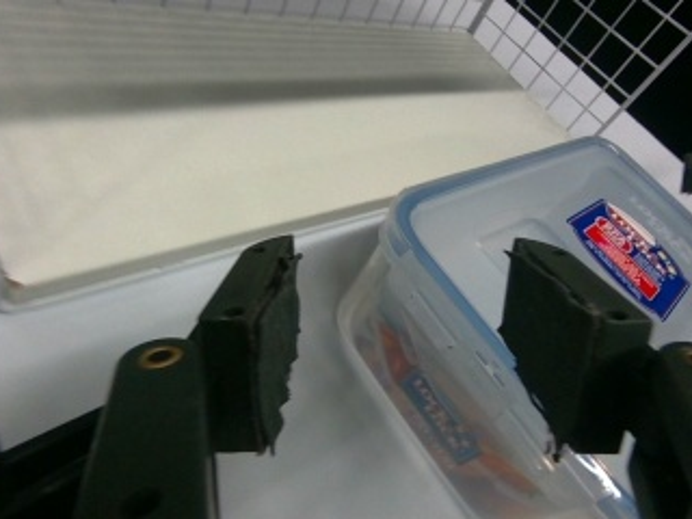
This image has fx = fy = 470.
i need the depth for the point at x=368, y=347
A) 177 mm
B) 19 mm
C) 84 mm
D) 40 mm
A
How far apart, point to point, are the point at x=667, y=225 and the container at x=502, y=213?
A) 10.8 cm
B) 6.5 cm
A
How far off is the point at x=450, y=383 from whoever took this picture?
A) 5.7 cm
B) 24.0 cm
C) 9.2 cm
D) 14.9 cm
D
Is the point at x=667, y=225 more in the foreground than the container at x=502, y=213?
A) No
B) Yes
A
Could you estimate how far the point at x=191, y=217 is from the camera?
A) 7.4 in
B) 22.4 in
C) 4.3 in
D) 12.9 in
A
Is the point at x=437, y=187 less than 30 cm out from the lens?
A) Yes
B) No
A
